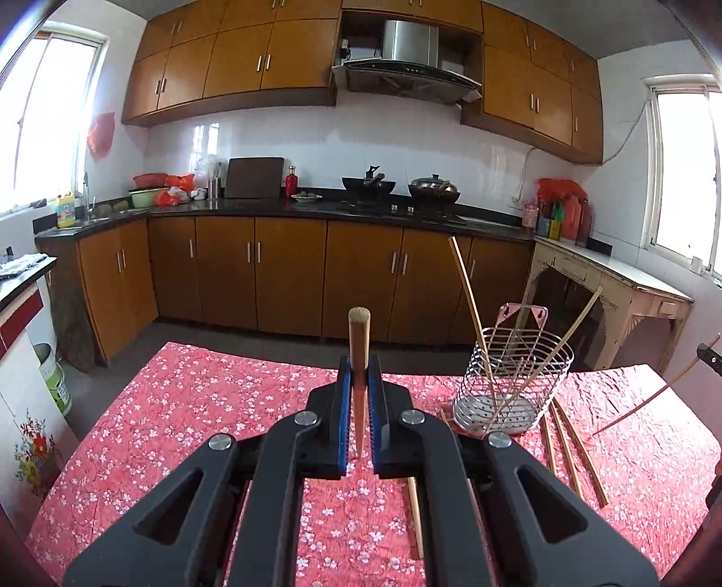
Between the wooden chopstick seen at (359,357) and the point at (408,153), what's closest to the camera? the wooden chopstick seen at (359,357)
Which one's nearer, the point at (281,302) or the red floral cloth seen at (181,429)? the red floral cloth seen at (181,429)
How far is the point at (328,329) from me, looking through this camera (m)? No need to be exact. 1.6m
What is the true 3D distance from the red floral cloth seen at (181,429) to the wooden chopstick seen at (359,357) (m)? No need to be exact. 0.3m
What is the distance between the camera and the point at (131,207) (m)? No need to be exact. 1.5m
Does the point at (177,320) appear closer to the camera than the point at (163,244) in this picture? nope
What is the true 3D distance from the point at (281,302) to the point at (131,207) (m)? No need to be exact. 1.5m
